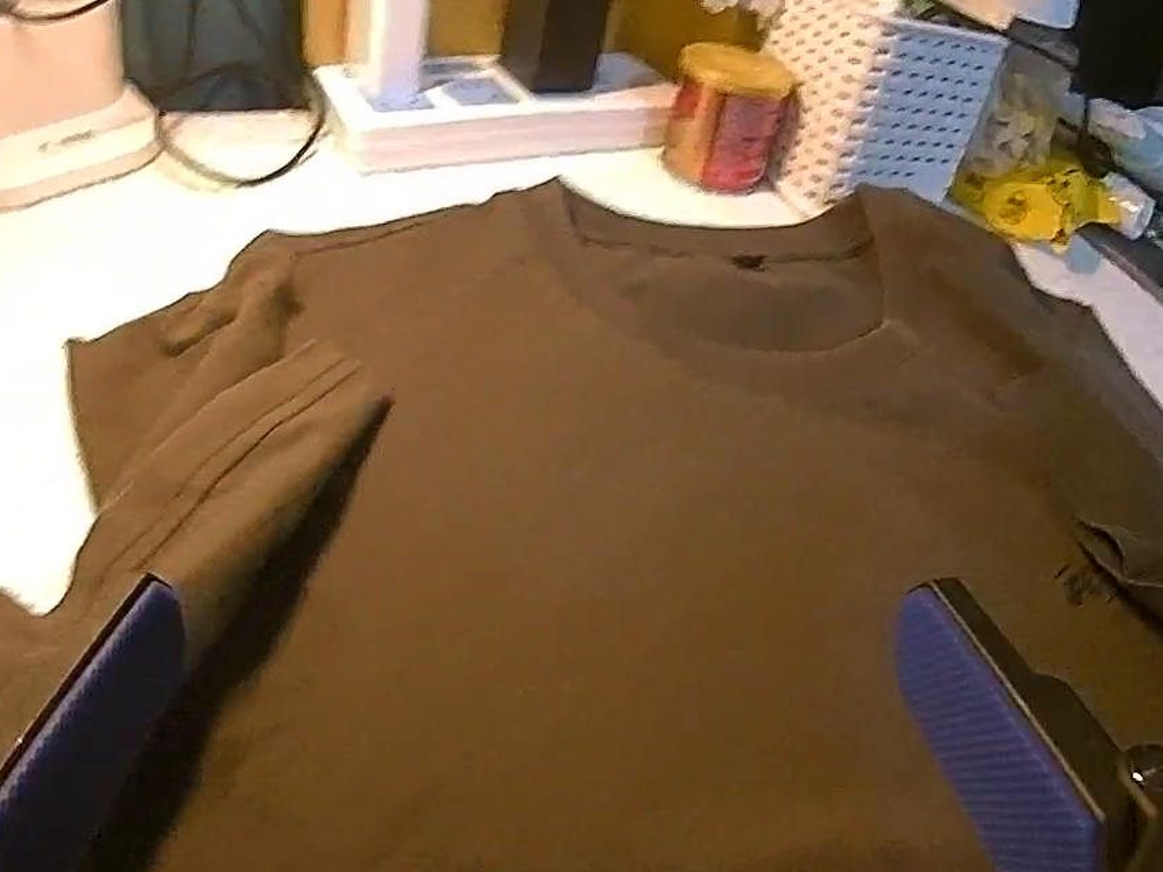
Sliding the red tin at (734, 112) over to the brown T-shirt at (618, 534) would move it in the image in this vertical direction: down.
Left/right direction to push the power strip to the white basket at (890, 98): right.
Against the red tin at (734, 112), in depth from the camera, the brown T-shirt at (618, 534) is closer.
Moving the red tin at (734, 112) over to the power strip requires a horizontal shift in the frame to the left.
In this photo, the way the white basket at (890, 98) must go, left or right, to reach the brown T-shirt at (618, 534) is left.
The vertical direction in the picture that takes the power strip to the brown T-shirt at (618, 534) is down.
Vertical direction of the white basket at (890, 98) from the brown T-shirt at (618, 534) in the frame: up
